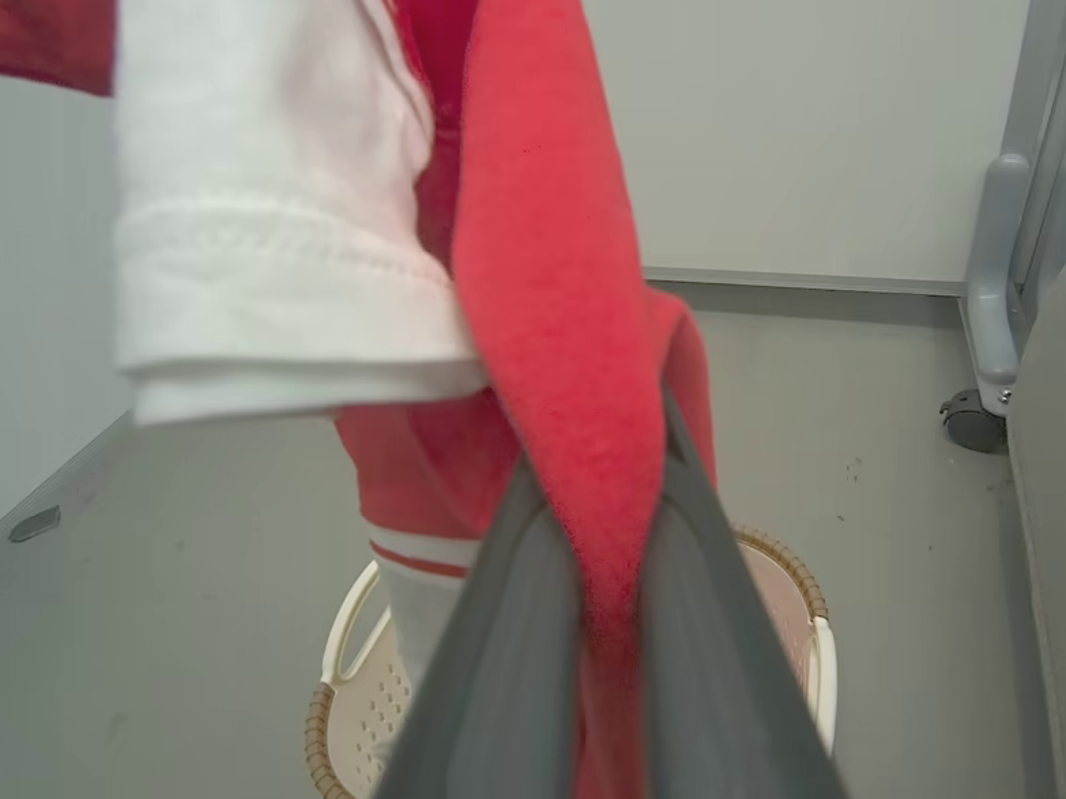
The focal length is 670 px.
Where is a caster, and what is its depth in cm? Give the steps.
Pixel: (975, 429)
Edge pixels: (949, 400), (998, 451)
Span in pixels = sqrt((998 - 949)^2 + (451 - 400)^2) = 71 px
Physical span: about 6.7 cm
Depth = focal length * physical span / span in pixels = 670 * 6.7 / 71 = 63.2 cm
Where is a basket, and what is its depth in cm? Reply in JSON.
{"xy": [351, 715], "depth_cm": 42.3}
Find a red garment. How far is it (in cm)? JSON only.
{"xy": [522, 191], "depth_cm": 9.3}
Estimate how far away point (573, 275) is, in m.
0.088
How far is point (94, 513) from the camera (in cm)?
78.9
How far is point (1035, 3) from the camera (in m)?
0.600
